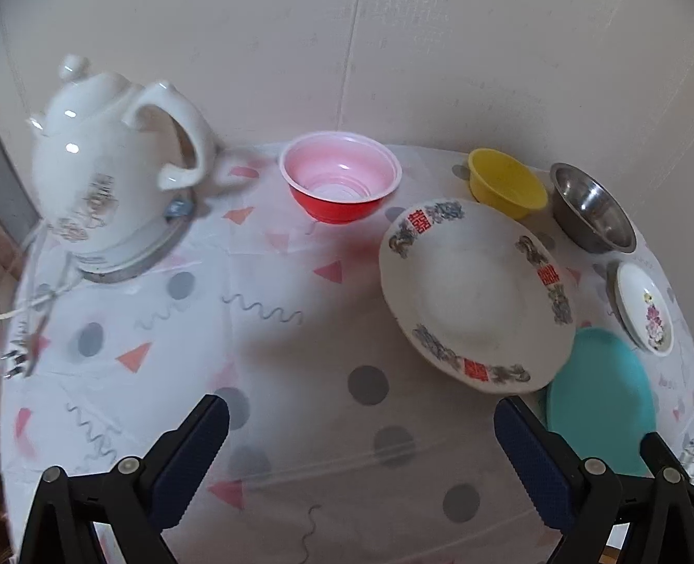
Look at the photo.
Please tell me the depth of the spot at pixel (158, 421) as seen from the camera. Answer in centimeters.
20 cm.
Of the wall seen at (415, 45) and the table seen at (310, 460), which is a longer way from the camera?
The wall.
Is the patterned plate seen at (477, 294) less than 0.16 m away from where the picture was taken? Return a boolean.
False
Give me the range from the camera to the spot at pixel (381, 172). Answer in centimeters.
33 cm.
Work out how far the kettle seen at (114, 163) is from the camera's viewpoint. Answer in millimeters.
181 mm.
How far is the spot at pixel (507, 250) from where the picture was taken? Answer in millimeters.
317 mm.
